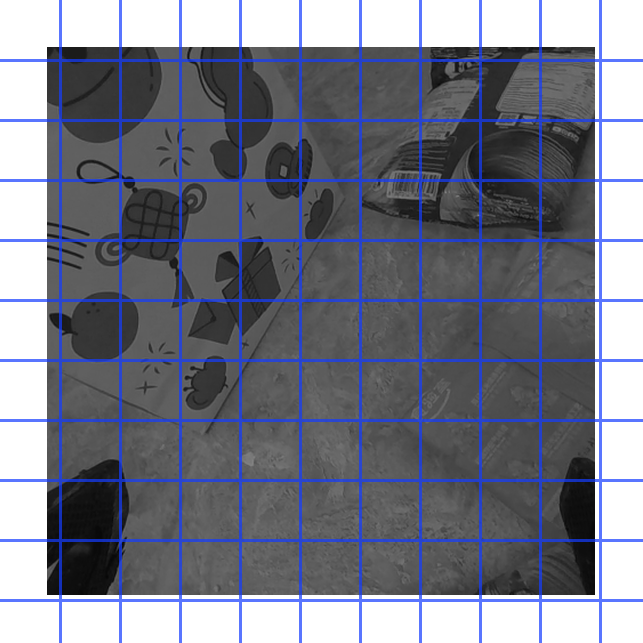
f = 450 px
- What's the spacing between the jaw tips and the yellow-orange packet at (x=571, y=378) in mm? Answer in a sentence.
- The gap between the jaw tips and the yellow-orange packet at (x=571, y=378) is about 151 millimeters.
